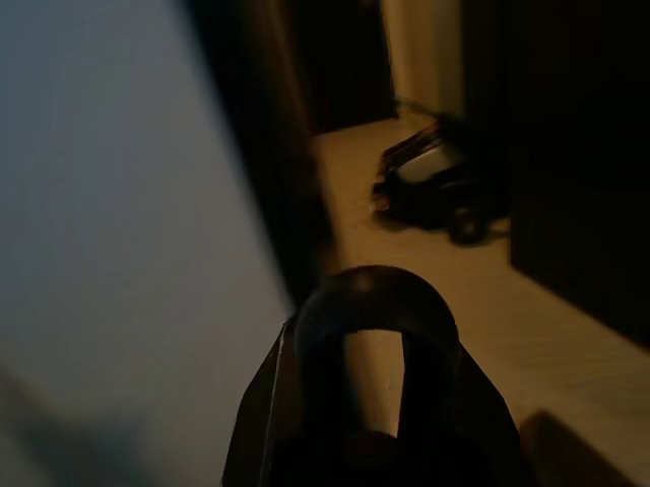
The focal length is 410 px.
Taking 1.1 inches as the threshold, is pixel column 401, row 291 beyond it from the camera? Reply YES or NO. YES
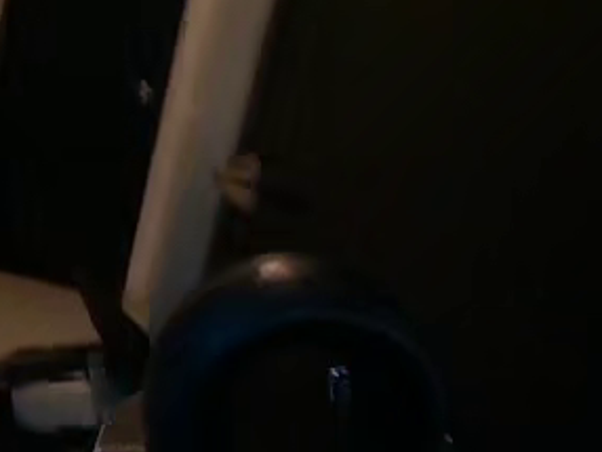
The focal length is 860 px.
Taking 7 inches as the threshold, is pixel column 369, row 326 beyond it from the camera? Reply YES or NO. NO
